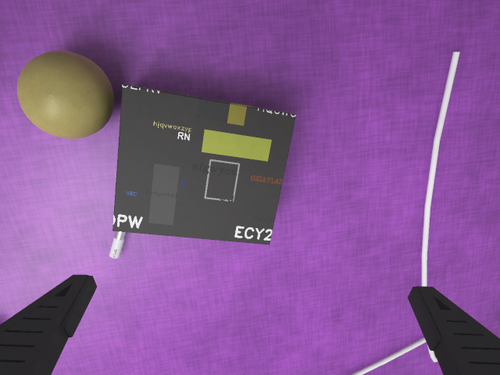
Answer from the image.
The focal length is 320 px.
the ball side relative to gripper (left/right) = Left.
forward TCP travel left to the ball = 14.9cm.
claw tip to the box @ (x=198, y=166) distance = 17.5cm.
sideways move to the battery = Left 13.6cm.
